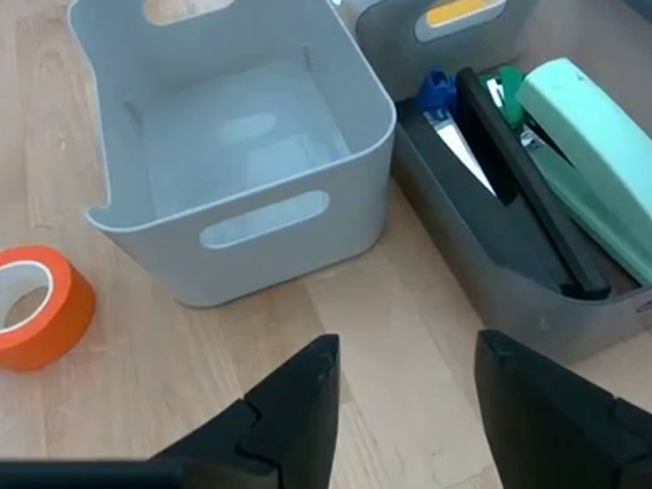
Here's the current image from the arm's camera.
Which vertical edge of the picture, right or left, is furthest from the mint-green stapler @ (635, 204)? left
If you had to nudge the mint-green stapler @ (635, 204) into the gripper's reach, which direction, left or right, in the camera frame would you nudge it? left
